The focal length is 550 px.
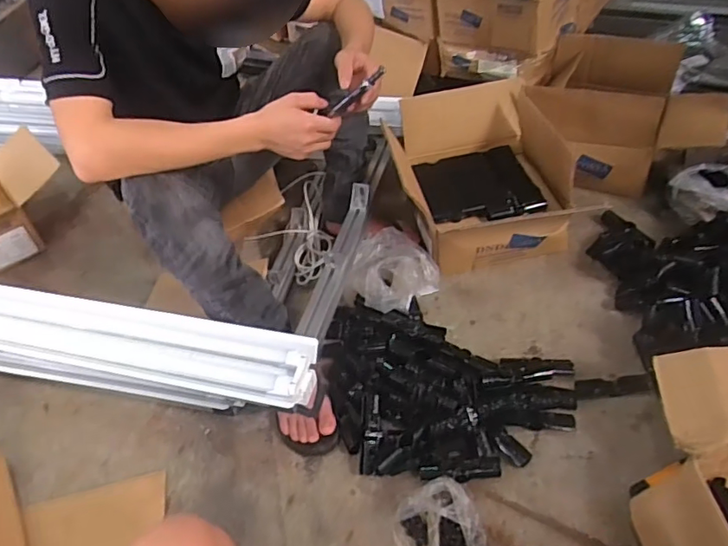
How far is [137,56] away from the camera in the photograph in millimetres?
964

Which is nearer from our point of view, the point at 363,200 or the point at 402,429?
the point at 402,429

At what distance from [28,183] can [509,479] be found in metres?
1.456

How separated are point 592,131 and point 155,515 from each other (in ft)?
4.584

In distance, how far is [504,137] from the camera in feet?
4.629

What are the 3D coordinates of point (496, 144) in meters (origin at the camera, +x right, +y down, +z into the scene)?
(0.343, -0.333, 1.410)

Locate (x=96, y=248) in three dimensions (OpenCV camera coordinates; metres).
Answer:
(-0.672, -0.062, 1.387)

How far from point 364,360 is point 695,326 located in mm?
595

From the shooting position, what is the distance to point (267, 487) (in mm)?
918

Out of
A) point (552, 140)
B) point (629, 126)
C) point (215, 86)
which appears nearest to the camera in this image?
point (215, 86)

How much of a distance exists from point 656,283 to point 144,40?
108.6cm

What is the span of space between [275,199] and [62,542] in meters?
0.790

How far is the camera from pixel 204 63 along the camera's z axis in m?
1.030

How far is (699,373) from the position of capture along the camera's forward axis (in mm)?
839

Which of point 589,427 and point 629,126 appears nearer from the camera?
point 589,427

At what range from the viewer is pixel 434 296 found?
118.9 cm

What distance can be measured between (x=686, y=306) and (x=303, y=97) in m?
0.786

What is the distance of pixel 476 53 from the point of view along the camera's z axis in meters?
1.534

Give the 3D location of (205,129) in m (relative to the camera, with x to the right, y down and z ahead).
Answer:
(-0.244, -0.221, 0.846)

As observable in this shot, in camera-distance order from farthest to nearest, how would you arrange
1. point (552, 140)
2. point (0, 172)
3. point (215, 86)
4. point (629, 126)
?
1. point (0, 172)
2. point (629, 126)
3. point (552, 140)
4. point (215, 86)

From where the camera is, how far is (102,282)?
1300 mm

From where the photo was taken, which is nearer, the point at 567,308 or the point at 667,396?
the point at 667,396

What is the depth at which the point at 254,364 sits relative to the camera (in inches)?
34.36
